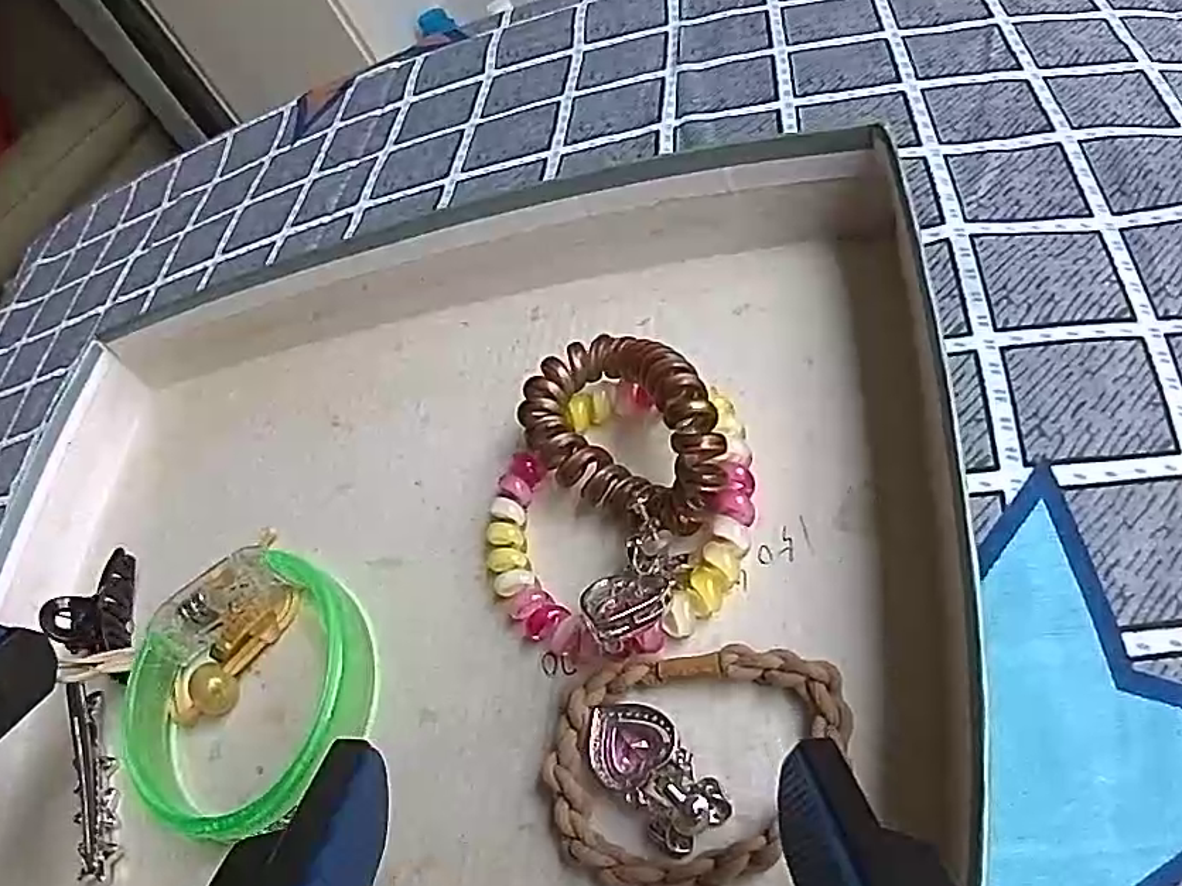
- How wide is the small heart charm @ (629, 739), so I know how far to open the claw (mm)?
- 17 millimeters
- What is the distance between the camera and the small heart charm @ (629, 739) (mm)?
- 164 millimeters
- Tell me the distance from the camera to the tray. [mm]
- 259 millimeters
